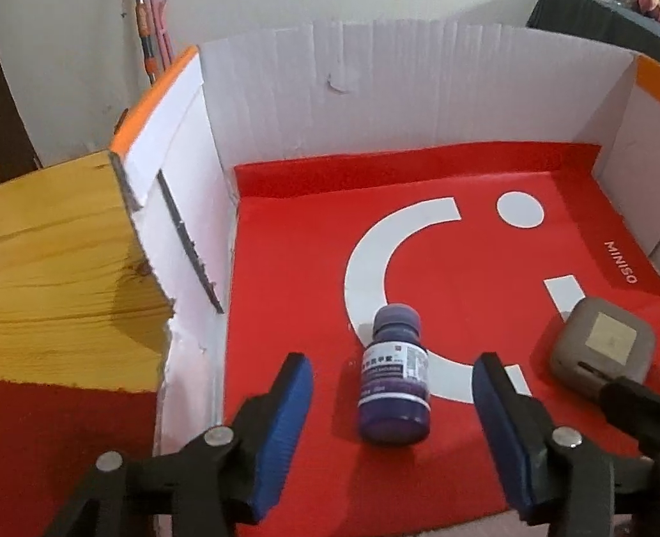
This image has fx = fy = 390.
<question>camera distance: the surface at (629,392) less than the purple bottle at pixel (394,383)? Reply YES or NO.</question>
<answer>YES</answer>
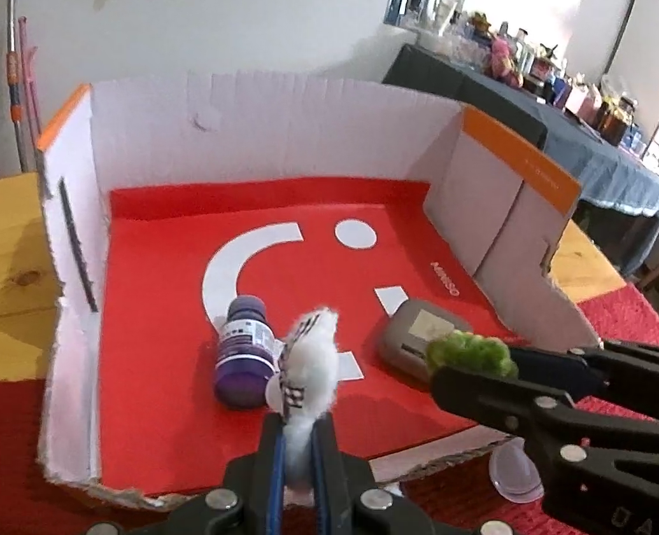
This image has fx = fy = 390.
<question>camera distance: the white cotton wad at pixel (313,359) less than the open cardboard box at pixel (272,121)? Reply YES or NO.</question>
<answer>YES</answer>
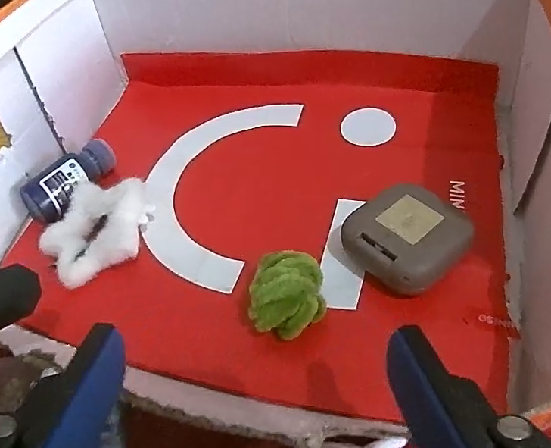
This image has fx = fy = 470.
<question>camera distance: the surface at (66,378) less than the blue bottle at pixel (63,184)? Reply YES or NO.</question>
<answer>YES</answer>
